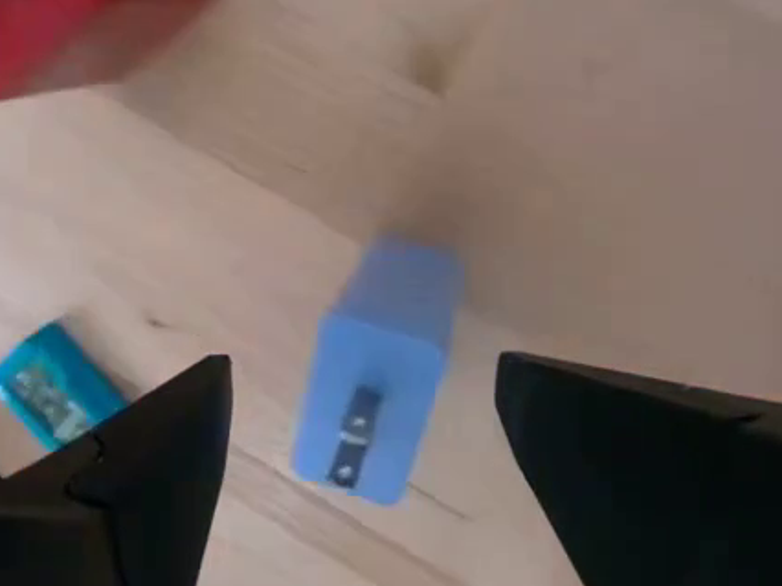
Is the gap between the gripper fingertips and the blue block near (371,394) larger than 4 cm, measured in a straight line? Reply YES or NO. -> NO.
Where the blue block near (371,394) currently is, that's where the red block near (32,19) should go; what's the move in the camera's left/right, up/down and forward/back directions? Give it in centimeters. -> Right 6.8 cm, down 7.5 cm, forward 1.1 cm.
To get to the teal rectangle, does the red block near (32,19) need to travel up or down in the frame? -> Down.
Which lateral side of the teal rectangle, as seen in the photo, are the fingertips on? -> Right.
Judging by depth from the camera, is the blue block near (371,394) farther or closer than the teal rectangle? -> Closer.
